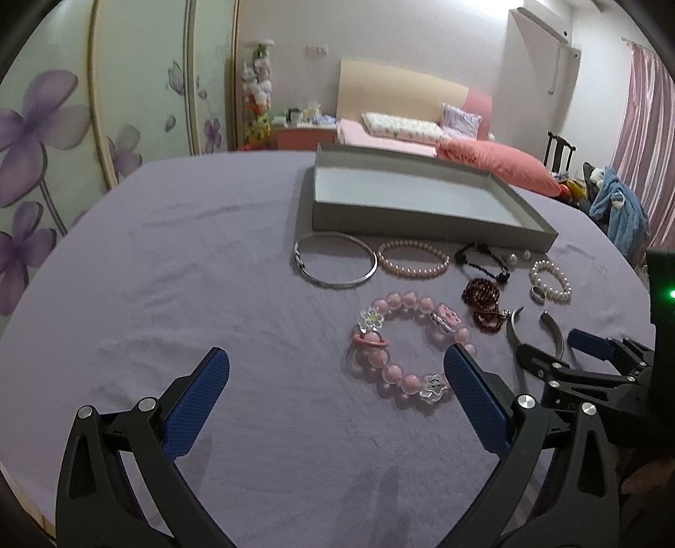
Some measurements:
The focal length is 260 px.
Query: From this vantage point, how far off is the purple table located at column 177, row 261?
[a] 20.5 cm [b] 37.9 cm
Result: [a]
Query: Tell me the distance from the viewpoint to the point at column 314, row 288.
[a] 8.7 cm [b] 30.0 cm [c] 19.8 cm [d] 13.1 cm
Result: [c]
Query: The point at column 228, row 462 vs the grey tray located at column 426, row 221, which is nearer the lens?
[a] the grey tray located at column 426, row 221 [b] the point at column 228, row 462
Result: [b]
Query: So how far away from us is the point at column 281, row 449 in this picture?
[a] 53.9 cm [b] 24.6 cm [c] 118.1 cm [d] 11.2 cm
Result: [d]
Query: What's the range from the camera to the point at column 126, row 162?
[a] 31.3 cm [b] 68.8 cm
Result: [b]
